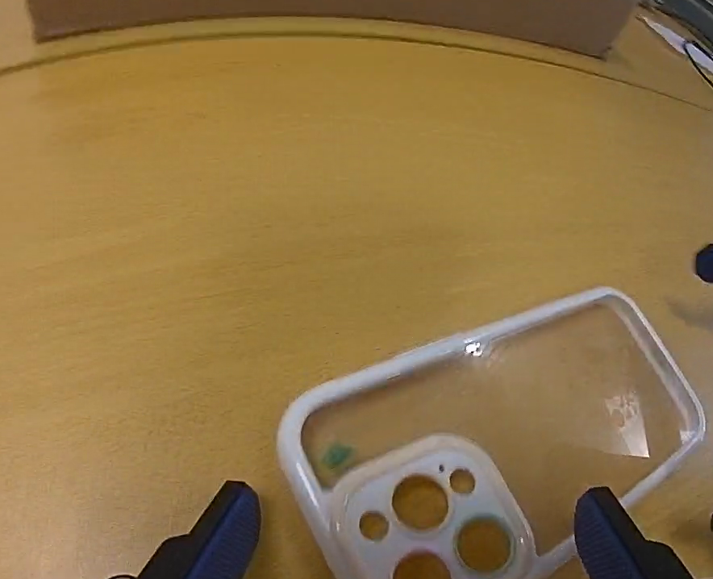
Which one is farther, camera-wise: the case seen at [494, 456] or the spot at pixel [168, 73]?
The spot at pixel [168, 73] is the more distant one.

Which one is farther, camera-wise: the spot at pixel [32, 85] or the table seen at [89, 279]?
The spot at pixel [32, 85] is the more distant one.

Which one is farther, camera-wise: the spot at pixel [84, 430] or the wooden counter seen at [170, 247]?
The wooden counter seen at [170, 247] is the more distant one.

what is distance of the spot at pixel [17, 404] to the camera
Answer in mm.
Around 127 mm.

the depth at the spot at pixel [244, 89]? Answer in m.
The spot at pixel [244, 89] sits about 0.237 m away.

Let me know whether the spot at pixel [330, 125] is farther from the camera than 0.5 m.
No

